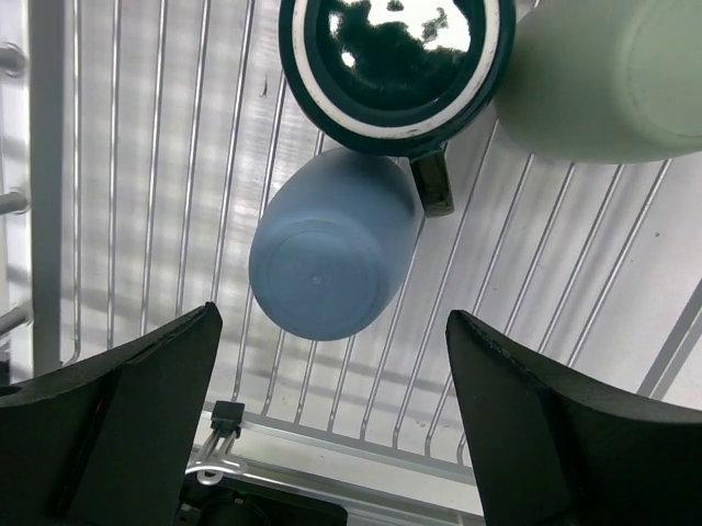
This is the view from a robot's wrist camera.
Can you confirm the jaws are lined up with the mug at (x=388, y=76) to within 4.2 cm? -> no
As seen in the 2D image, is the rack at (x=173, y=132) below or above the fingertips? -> The rack at (x=173, y=132) appears above the fingertips in the 2D image.
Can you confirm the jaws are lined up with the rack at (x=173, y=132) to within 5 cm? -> no
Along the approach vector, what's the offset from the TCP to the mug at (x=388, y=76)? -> 6.4 cm.
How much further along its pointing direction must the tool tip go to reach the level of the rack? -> 17.3 cm in the pointing direction.
